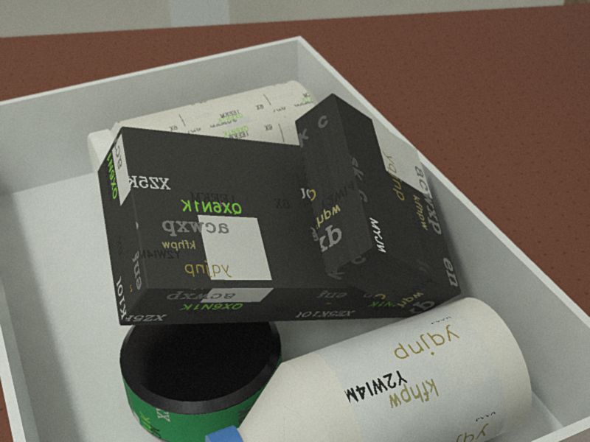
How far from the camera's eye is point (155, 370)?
404mm

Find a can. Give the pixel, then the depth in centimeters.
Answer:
(197, 375), 40.1 centimeters

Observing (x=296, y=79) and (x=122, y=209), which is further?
(x=296, y=79)

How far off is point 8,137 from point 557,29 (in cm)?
52.6

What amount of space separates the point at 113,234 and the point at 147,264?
1.72 inches

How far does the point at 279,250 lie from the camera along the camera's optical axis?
40.0 centimetres

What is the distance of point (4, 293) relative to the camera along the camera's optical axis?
490mm

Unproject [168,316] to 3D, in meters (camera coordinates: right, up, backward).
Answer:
(-0.061, -0.046, -0.386)

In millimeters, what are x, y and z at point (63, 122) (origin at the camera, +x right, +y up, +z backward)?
(-165, 70, -566)

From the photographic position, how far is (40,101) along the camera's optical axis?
0.549m

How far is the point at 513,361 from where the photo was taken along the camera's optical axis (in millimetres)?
371

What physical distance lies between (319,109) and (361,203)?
0.219 ft

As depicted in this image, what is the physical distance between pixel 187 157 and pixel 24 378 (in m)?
0.161

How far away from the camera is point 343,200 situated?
1.222ft

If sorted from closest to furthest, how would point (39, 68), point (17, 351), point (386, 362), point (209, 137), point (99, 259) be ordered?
1. point (386, 362)
2. point (209, 137)
3. point (17, 351)
4. point (99, 259)
5. point (39, 68)

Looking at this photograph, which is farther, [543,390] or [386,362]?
[543,390]

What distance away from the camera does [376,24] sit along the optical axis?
79.5cm

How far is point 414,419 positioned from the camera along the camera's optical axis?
13.91 inches
